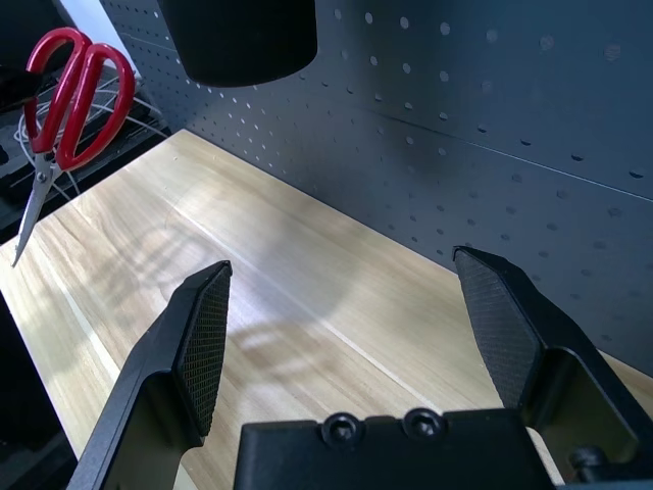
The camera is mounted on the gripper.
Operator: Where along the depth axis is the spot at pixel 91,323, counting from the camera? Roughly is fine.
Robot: Depth: 15 in.
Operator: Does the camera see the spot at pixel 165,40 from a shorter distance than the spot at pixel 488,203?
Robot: No
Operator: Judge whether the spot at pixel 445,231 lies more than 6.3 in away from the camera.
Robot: Yes
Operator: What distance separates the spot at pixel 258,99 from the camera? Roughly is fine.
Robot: I'd estimate 15 in.
